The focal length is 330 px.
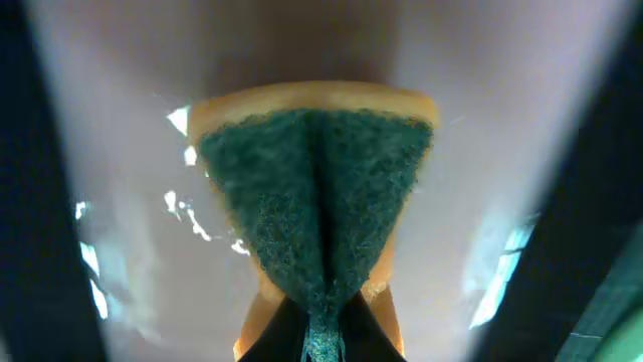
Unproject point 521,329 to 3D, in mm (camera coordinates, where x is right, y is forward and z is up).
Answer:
(86, 140, -64)

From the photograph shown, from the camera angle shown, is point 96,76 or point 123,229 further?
point 123,229

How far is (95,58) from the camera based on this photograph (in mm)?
90

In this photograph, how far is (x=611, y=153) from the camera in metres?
0.109

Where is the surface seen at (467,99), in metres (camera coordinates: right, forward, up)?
(0.046, 0.104, 0.026)

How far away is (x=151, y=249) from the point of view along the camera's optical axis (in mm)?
119

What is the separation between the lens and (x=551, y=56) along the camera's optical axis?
0.100 metres

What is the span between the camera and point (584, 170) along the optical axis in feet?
0.377

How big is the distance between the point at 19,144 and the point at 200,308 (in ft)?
0.274

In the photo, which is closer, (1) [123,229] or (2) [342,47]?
(2) [342,47]

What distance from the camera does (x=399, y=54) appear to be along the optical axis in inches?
3.77

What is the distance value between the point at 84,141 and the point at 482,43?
0.408 ft

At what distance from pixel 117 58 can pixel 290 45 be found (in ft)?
0.160

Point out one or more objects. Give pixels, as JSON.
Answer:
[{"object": "green-and-orange sponge", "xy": [316, 191]}]

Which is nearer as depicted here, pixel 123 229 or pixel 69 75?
pixel 69 75

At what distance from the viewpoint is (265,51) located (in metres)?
0.092

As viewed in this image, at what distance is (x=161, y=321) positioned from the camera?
0.136m

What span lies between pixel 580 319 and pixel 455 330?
0.162 feet
